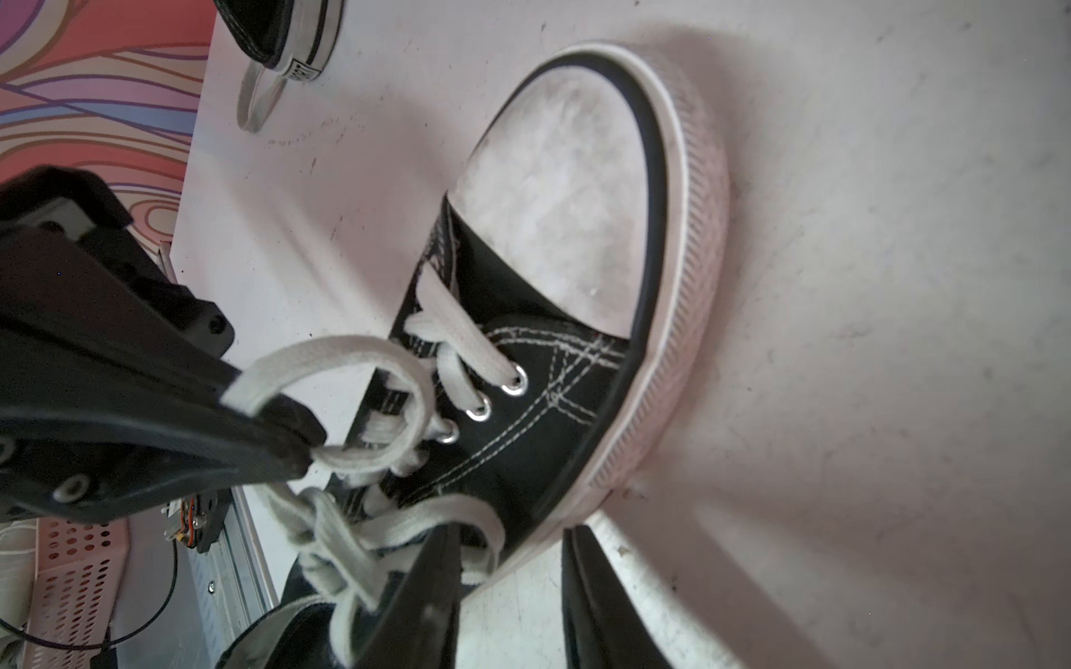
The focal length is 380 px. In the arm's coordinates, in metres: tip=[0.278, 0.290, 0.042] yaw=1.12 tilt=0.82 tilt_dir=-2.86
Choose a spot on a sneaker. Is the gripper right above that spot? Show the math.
Sneaker: at (552, 319)
Where the gripper would land: (539, 536)
Gap right in the picture ≈ 0.012 m
Gap up in the picture ≈ 0.054 m
Picture right, in the arm's axes = (cos(yaw), sin(yaw)) = (cos(1.12), sin(1.12)) = (0.436, 0.900)
Picture up, in the arm's axes = (-sin(yaw), cos(yaw)) = (-0.900, 0.436)
Move = gap right · picture right + gap up · picture up = 0.012 · (0.436, 0.900) + 0.054 · (-0.900, 0.436) = (-0.043, 0.034) m
Goal = tip + move = (0.278, 0.290) + (-0.043, 0.034) = (0.235, 0.324) m
Distance to move = √((-0.043)² + 0.034²) = 0.055 m
Lined up (within 0.02 m)? 0.055 ≥ 0.02, so no
